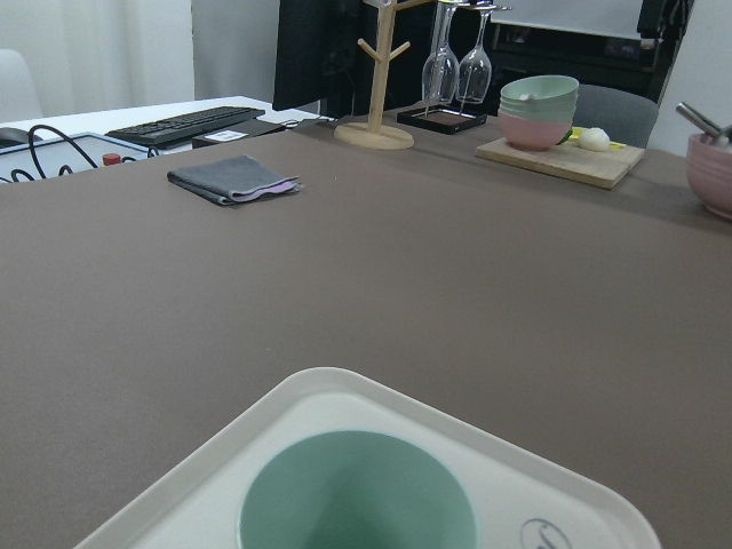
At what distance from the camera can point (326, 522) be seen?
234 mm

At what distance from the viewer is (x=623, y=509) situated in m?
0.276

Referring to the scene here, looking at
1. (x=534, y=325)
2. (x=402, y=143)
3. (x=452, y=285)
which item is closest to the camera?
(x=534, y=325)

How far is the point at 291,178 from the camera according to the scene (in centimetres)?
70.0

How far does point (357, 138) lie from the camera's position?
94.1 cm

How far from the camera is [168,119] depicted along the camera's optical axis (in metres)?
1.258

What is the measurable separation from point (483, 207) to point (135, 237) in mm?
427

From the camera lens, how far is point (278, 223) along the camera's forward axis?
0.587 m

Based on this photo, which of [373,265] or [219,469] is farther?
[373,265]

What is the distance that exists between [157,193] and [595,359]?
50.5 cm

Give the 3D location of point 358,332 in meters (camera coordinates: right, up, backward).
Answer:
(-0.006, -0.042, -0.412)

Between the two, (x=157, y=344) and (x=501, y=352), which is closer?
(x=157, y=344)

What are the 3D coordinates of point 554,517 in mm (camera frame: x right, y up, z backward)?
(96, -123, -273)

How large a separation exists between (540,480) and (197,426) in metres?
0.196

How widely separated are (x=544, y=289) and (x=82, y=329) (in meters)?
0.395

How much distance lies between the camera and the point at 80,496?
0.848ft

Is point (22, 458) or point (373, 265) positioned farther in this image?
point (373, 265)

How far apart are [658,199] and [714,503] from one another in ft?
2.097

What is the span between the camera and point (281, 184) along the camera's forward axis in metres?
0.678

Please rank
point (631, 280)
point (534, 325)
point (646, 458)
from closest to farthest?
point (646, 458)
point (534, 325)
point (631, 280)

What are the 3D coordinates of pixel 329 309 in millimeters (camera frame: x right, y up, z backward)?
(-30, -26, -437)

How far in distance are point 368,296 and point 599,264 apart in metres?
0.276

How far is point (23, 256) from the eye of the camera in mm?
462
